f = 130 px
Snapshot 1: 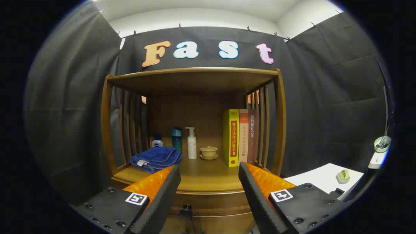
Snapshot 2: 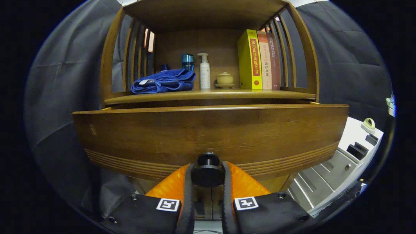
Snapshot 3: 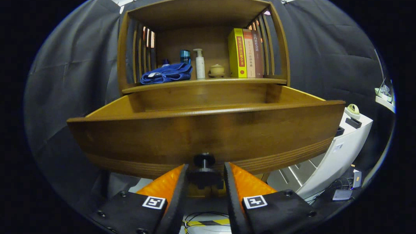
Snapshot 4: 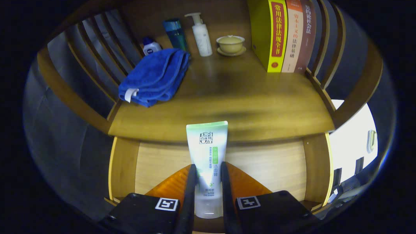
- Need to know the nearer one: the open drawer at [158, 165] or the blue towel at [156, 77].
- the blue towel
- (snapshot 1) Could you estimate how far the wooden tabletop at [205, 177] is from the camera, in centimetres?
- 43.1 centimetres
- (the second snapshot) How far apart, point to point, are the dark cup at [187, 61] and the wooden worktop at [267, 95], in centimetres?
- 41.9 centimetres
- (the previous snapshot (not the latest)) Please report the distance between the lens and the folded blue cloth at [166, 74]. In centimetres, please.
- 44.3 centimetres
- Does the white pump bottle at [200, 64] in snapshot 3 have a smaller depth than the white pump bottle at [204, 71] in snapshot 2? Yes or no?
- no
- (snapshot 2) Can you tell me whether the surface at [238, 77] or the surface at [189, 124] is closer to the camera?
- the surface at [189, 124]
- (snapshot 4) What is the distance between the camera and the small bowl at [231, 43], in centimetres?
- 31.3 centimetres
